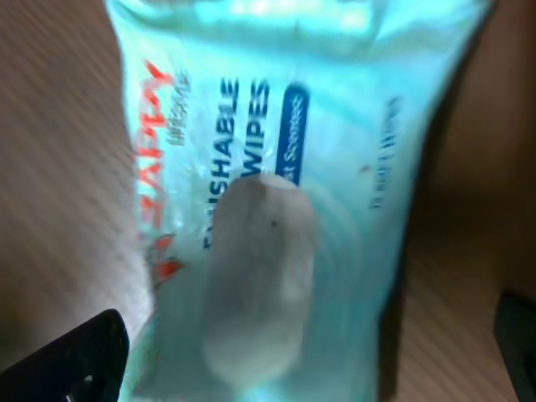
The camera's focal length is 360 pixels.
Report the horizontal and vertical correction that brings the gripper in line with the pack located at (279, 168). Give it in cm.
0.5 centimetres left; 3.8 centimetres up
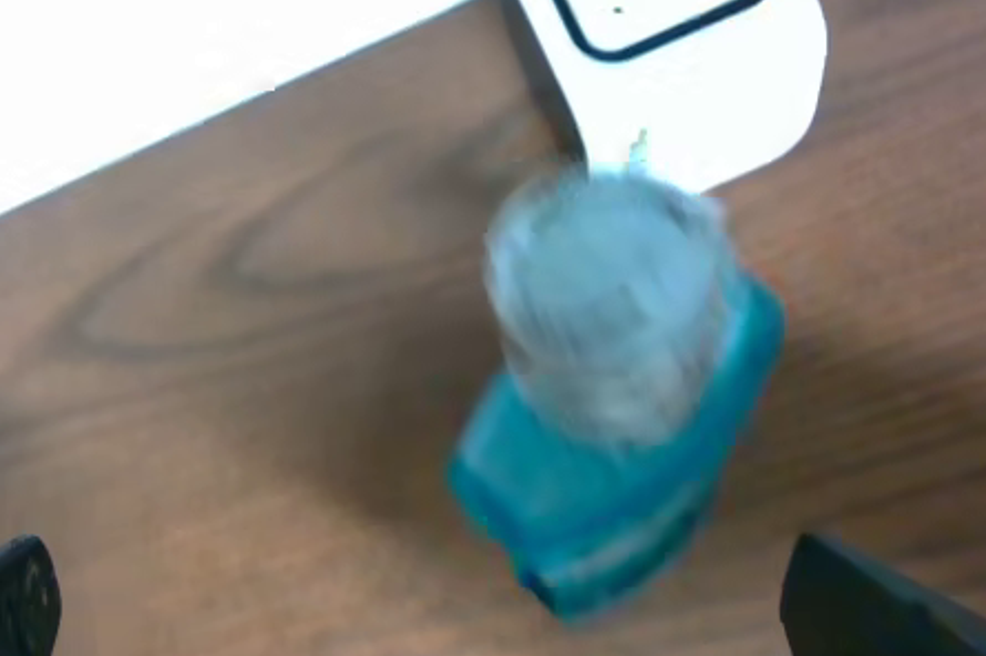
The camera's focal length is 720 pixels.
Report the horizontal and vertical correction that brings the gripper in line with the white barcode scanner located at (670, 29). Give it in cm.
8.5 centimetres right; 6.8 centimetres up
